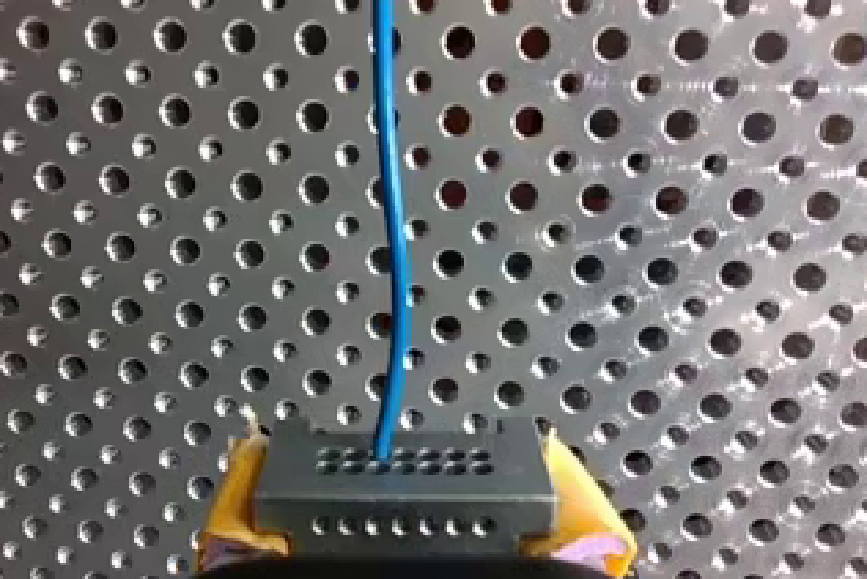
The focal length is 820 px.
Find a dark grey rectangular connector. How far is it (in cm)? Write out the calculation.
Location: (456, 500)
Edge pixels: (256, 488), (552, 488)
Apparent size = 552 - 256 = 296 px
Actual size ≈ 4.0 cm
Depth = focal length * actual size / apparent size = 820 * 4.0 / 296 = 11.1 cm
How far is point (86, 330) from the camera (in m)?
0.263
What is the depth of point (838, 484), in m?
0.253
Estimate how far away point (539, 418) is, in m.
0.257
